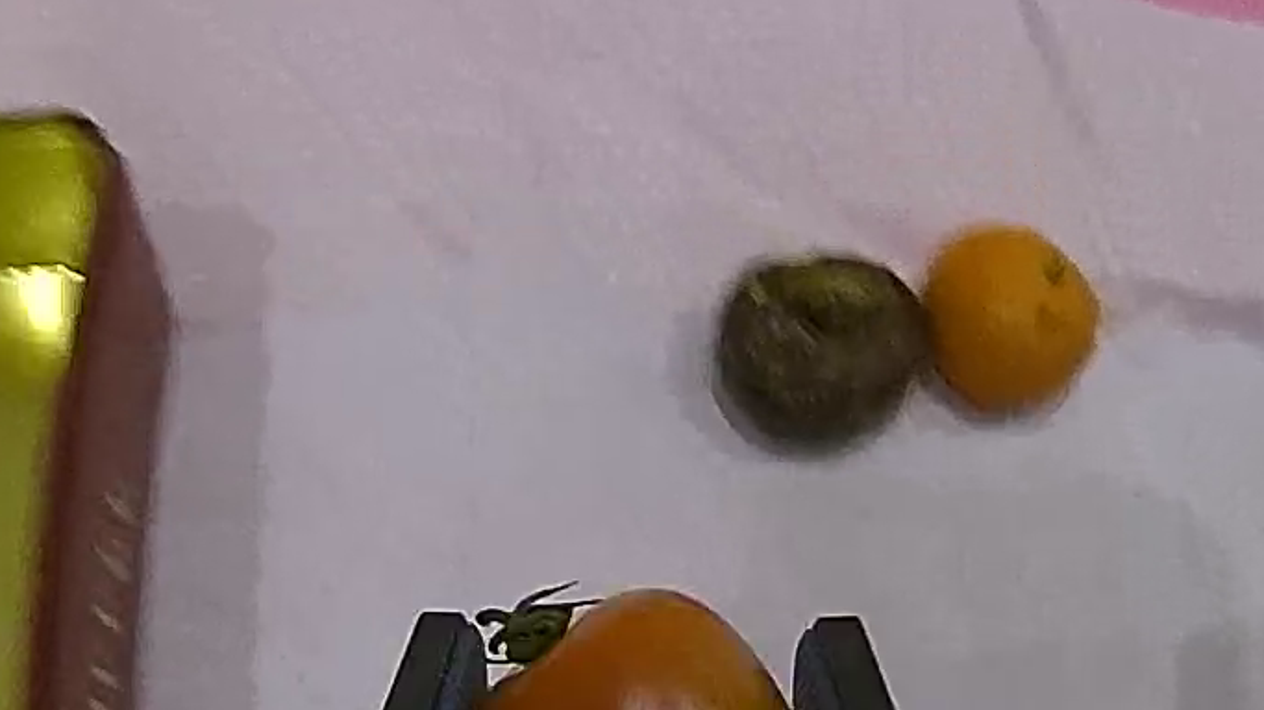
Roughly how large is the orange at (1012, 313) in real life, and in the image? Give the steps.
Physical size: about 3.6 cm
Endpoints: (999, 227), (1028, 407)
Size in the image = sqrt((1028 - 999)^2 + (407 - 227)^2) = 182 px
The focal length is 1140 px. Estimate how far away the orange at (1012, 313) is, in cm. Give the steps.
Depth = focal length * physical size / size in the image = 1140 * 3.6 / 182 = 22.5 cm
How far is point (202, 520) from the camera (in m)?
0.20
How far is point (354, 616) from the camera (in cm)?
19.3
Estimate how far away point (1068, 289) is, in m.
0.21
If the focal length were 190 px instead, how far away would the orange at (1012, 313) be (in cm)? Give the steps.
Depth = focal length * physical size / size in the image = 190 * 3.6 / 182 = 3.8 cm
